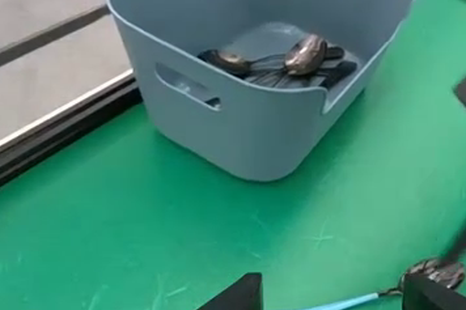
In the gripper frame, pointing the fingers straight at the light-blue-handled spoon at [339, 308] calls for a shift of 2.2 cm right and 11.5 cm down.
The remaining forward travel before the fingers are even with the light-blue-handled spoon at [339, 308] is 17.7 cm.
